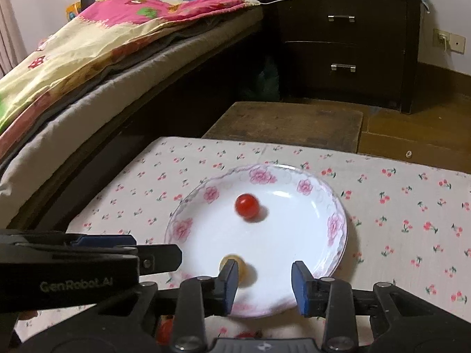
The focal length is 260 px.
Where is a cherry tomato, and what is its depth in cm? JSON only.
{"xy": [246, 205], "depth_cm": 28.8}
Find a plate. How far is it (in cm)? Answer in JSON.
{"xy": [300, 222], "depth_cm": 28.0}
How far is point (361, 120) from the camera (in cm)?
43.3
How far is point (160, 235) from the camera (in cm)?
30.8
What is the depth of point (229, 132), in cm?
46.2
